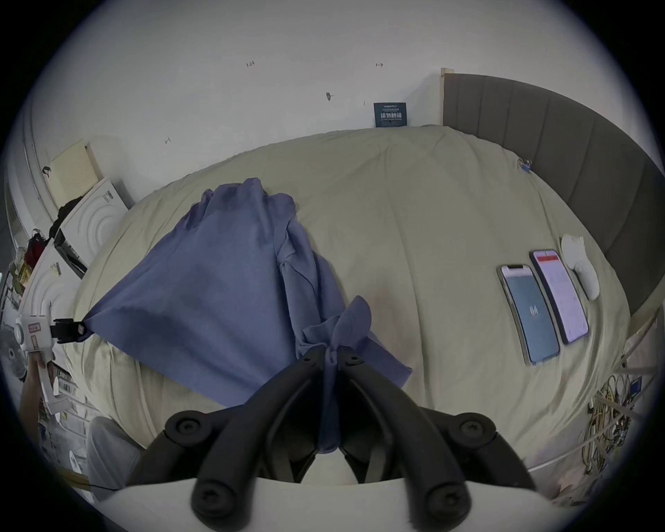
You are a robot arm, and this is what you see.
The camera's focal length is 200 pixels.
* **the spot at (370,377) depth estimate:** 3.0 in.
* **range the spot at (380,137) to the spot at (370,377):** 29.4 in.
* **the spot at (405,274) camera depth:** 9.1 in.
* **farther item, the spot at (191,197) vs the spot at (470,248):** The spot at (191,197).
